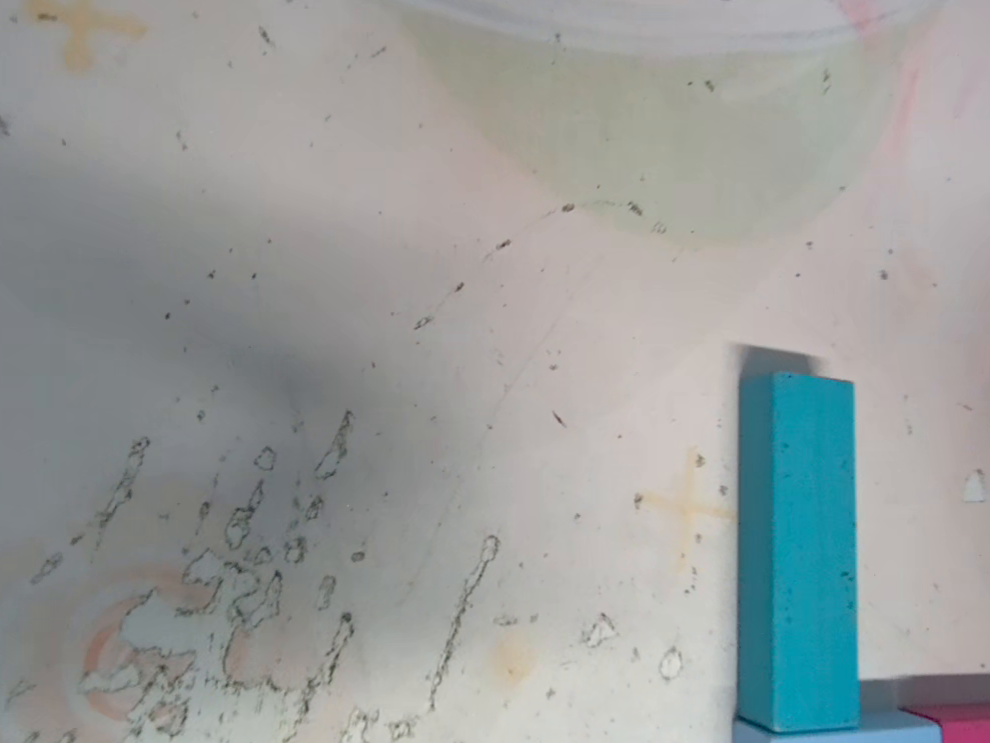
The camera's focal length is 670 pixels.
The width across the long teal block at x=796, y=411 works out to 3.2 cm.
